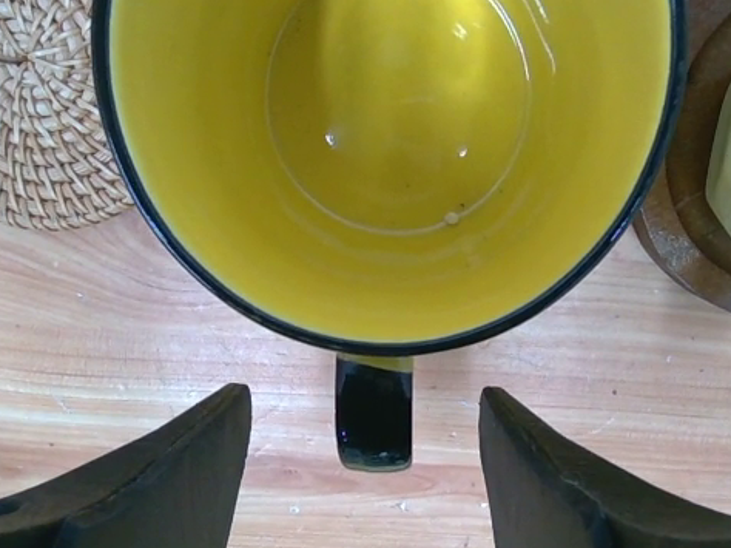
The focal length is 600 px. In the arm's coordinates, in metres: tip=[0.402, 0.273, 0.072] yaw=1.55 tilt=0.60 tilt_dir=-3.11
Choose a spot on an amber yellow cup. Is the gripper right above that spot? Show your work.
Amber yellow cup: pixel (387, 150)
Where the gripper would land: (362, 402)
Offset right in the picture ≈ 0.005 m
Offset up in the picture ≈ 0.060 m
Picture right, in the arm's axes = (cos(yaw), sin(yaw)) = (cos(1.55), sin(1.55)) = (0.021, 1.000)
Picture up, in the arm's axes = (-sin(yaw), cos(yaw)) = (-1.000, 0.021)
Move = offset right · picture right + offset up · picture up = 0.005 · (0.021, 1.000) + 0.060 · (-1.000, 0.021) = (-0.060, 0.006) m
New position = tip + move = (0.402, 0.273) + (-0.060, 0.006) = (0.342, 0.279) m
Length of the move = √((-0.060)² + 0.006²) = 0.060 m
Lined up (within 0.02 m)? 0.060 ≥ 0.02, so no
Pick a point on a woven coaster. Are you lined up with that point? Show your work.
Woven coaster: pixel (0, 125)
Where the gripper would land: (362, 402)
Offset right in the picture ≈ -0.111 m
Offset up in the picture ≈ 0.068 m
Picture right, in the arm's axes = (cos(yaw), sin(yaw)) = (cos(1.55), sin(1.55)) = (0.021, 1.000)
Picture up, in the arm's axes = (-sin(yaw), cos(yaw)) = (-1.000, 0.021)
Move = offset right · picture right + offset up · picture up = -0.111 · (0.021, 1.000) + 0.068 · (-1.000, 0.021) = (-0.070, -0.110) m
New position = tip + move = (0.402, 0.273) + (-0.070, -0.110) = (0.332, 0.163) m
Length of the move = √((-0.070)² + (-0.110)²) = 0.130 m
Lined up (within 0.02 m)? 0.130 ≥ 0.02, so no
